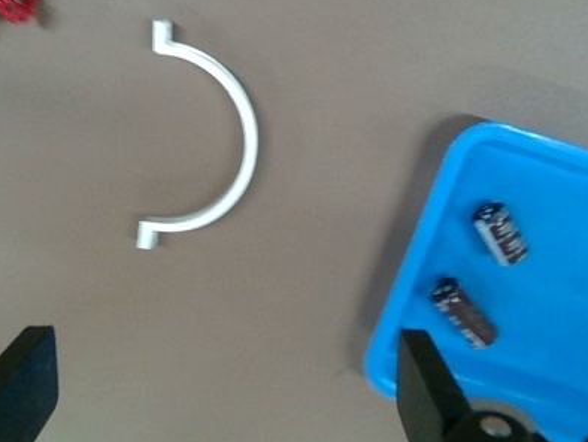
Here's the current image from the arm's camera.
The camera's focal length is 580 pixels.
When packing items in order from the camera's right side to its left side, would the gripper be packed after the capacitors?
yes
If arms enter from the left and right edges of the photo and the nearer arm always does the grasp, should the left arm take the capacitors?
no
